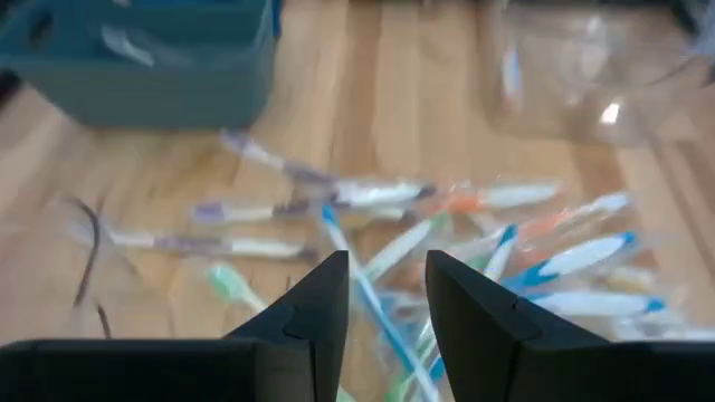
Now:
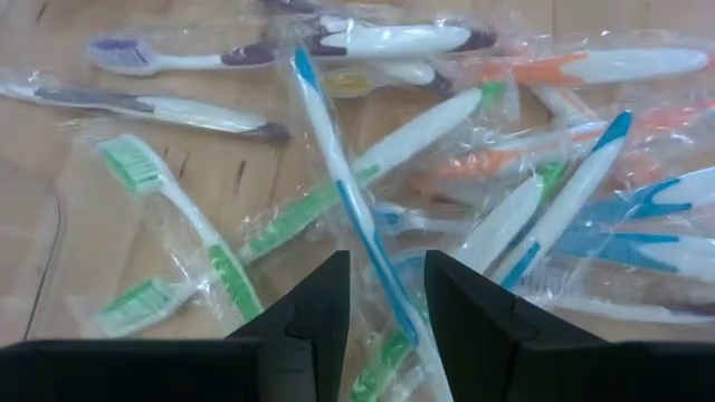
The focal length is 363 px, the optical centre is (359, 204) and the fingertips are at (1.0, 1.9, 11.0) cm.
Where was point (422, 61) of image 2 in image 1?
[395, 206]
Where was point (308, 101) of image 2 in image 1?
[335, 235]
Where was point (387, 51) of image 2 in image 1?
[374, 202]
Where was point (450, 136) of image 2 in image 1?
[418, 248]
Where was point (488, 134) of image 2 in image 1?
[439, 244]
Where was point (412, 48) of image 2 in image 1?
[389, 199]
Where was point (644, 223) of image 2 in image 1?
[535, 288]
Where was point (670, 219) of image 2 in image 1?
[549, 284]
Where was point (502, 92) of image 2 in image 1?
[443, 219]
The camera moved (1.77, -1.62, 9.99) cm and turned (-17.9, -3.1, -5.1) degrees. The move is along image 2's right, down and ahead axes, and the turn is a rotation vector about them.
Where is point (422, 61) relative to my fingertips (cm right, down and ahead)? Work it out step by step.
Same point in image 1: (395, 206)
Lens distortion: small
Corrected for the turn = (395, 206) rotated by (17.9, 3.1, 5.1) degrees = (422, 93)
Shift in y = 93 − 61 = 32 px
Pixels from centre = 93 − 204 = -111 px
Depth = (focal length × move down − pixels from centre × move ahead) ÷ shift = (363 × (-1.62) − (-111) × 9.99) ÷ 32 = (-588.06 − (-1108.89)) ÷ 32 = 520.83 ÷ 32 = 16.3 cm
Right of the camera = (x − centre x) × depth ÷ focal length = (422 − 359) × 16.3 ÷ 363 = 2.8 cm
Down from the camera = (y − centre y) × depth ÷ focal length = (61 − 204) × 16.3 ÷ 363 = -6.4 cm
From the fingertips = (right, down, depth) − fingertips = (2.8, -6.4, 16.3) − (1.0, 1.9, 11.0) = (1.8, -8.3, 5.3) cm
Is that point where the fingertips would close? no
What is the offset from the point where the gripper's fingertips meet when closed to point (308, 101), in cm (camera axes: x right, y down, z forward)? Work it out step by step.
Same point in image 1: (335, 235)
Lens distortion: small
Corrected for the turn = (335, 235) rotated by (17.9, 3.1, 5.1) degrees = (357, 119)
Shift in x = 357 − 308 = 49 px
Pixels from centre = 357 − 359 = -2 px
Depth = (focal length × move right − pixels from centre × move ahead) ÷ shift = (363 × 1.77 − (-2) × 9.99) ÷ 49 = (642.51 − (-19.98)) ÷ 49 = 662.49 ÷ 49 = 13.5 cm
Right of the camera = (x − centre x) × depth ÷ focal length = (308 − 359) × 13.5 ÷ 363 = -1.9 cm
Down from the camera = (y − centre y) × depth ÷ focal length = (101 − 204) × 13.5 ÷ 363 = -3.8 cm
From the fingertips = (right, down, depth) − fingertips = (-1.9, -3.8, 13.5) − (1.0, 1.9, 11.0) = (-2.9, -5.7, 2.5) cm
Is that point where the fingertips would close? no
